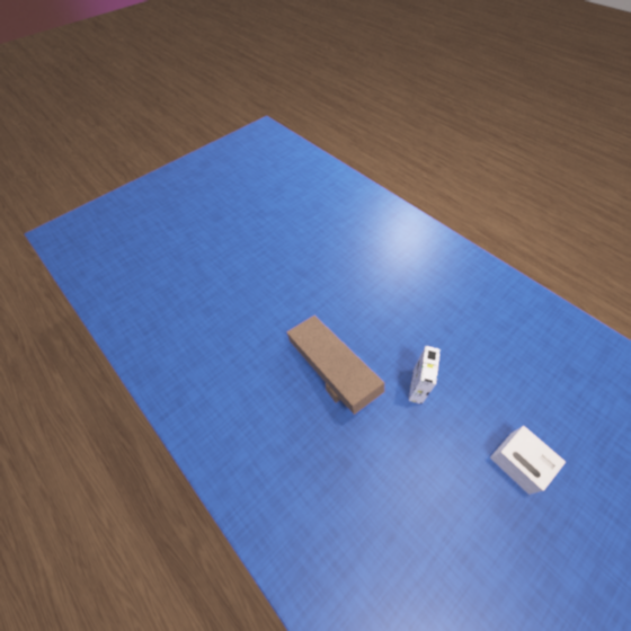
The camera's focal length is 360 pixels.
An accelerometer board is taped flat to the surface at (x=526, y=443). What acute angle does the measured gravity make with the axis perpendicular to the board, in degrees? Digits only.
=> 0
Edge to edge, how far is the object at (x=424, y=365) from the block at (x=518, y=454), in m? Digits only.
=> 0.132
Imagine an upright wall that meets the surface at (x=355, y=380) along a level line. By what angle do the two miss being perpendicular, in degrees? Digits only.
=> 14
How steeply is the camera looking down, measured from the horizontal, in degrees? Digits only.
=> 57
